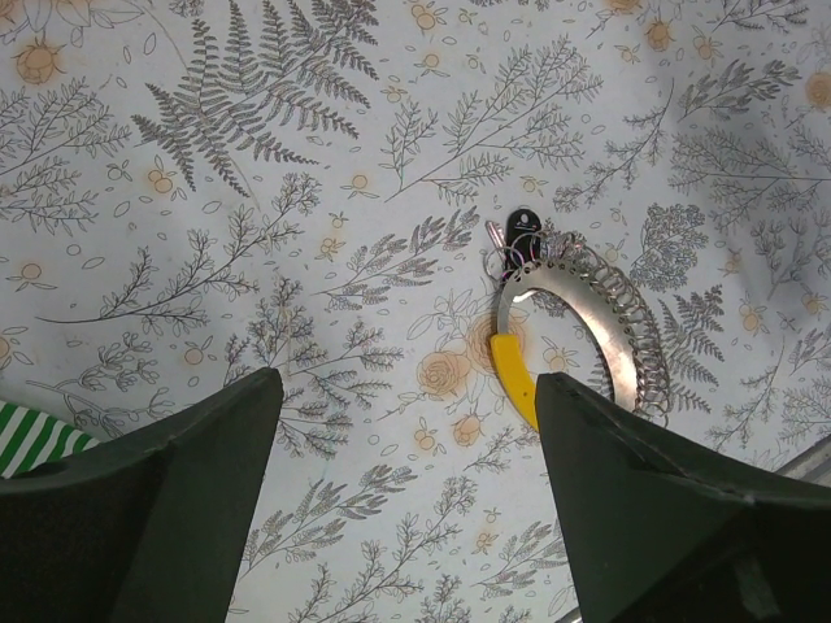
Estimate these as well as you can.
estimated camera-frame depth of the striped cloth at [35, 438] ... 246 millimeters
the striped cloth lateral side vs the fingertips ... left
